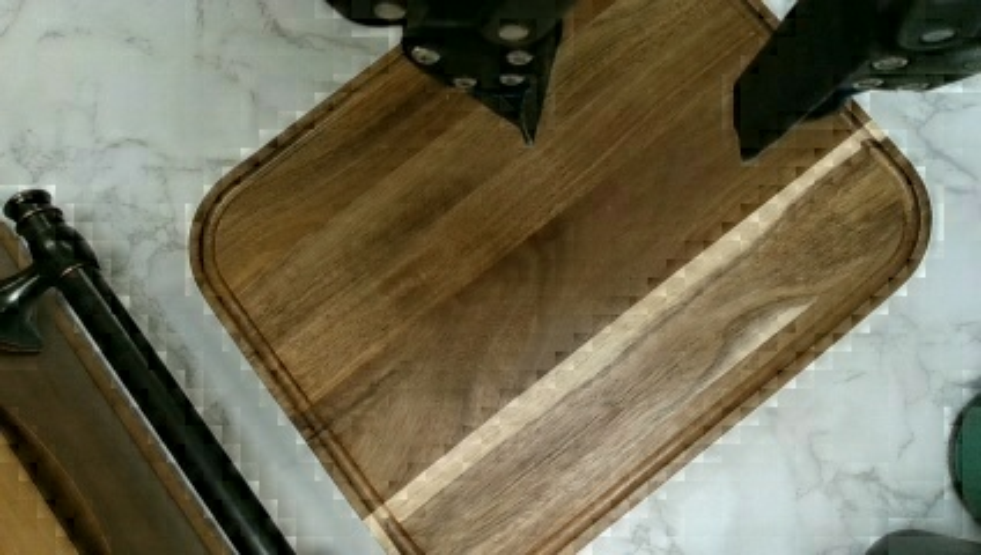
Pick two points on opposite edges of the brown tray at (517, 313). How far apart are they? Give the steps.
Real span ≈ 27.8 cm
Opposite edges: (437, 86), (711, 438)
Apparent span = √((711 - 437)² + (438 - 86)²) = 446 px
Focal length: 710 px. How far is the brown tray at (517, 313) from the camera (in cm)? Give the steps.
Depth = focal length × real span / apparent span = 710 × 27.8 / 446 = 44.3 cm
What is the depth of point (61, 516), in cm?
32.2
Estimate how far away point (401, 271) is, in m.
0.441
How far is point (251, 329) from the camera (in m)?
0.440
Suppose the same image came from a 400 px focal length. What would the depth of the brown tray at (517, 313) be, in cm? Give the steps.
Depth = focal length × real span / apparent span = 400 × 27.8 / 446 = 24.9 cm
